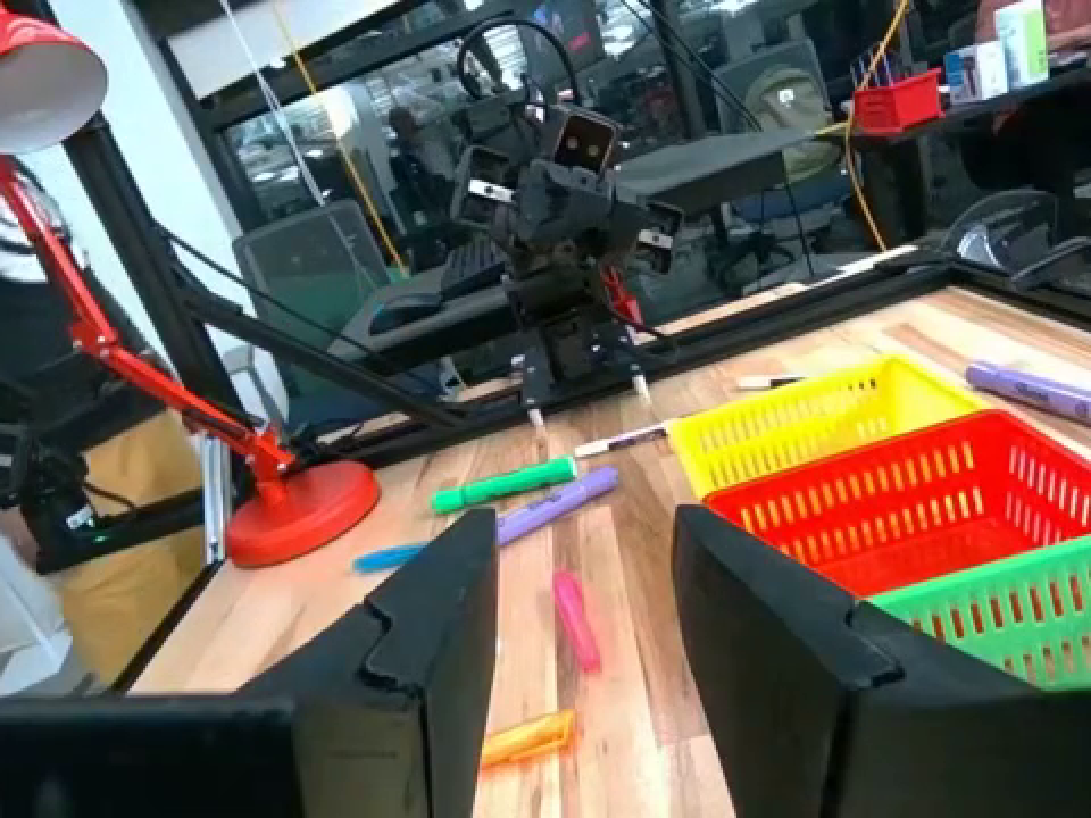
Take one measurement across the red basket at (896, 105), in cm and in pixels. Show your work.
Actual size ≈ 25.7 cm
Opposite edges: (855, 117), (938, 94)
Apparent size = √((938 - 855)² + (117 - 94)²) = 86 px
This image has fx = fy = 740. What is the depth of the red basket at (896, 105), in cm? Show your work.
Depth = focal length · actual size / apparent size = 740 · 25.7 / 86 = 221.1 cm
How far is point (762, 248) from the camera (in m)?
3.42
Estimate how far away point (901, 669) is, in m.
0.06
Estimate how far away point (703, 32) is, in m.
3.51
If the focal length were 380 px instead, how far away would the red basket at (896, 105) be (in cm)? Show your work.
Depth = focal length · actual size / apparent size = 380 · 25.7 / 86 = 113.6 cm
